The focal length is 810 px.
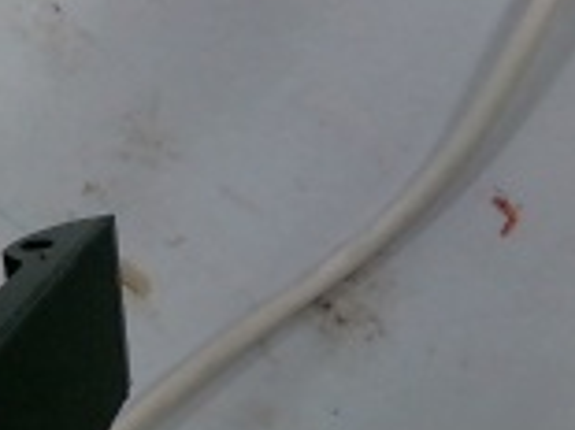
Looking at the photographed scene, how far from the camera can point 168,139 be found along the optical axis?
0.766 ft

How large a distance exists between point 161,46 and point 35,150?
0.158ft

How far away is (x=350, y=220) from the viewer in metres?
0.23

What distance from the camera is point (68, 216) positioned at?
0.24 m

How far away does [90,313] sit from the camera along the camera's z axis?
10.1 centimetres

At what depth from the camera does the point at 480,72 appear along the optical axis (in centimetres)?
21.9

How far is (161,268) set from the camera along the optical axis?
0.780 ft

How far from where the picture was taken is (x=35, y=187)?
0.24 metres

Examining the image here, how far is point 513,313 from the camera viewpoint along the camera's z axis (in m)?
0.22

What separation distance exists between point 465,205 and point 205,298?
7.9cm

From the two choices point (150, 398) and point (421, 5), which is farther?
point (150, 398)

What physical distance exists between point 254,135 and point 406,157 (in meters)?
0.04

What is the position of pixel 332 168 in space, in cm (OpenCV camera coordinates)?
(1.3, -1.3, 22.7)

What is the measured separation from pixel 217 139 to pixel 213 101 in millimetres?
10

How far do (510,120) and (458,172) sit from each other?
20 millimetres

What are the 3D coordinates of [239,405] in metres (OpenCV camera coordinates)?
(-0.014, 0.057, 0.238)

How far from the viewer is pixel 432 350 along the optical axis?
228mm

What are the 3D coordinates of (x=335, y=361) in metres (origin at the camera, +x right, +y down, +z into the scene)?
(0.014, 0.043, 0.232)

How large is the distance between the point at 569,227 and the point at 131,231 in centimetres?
12.5
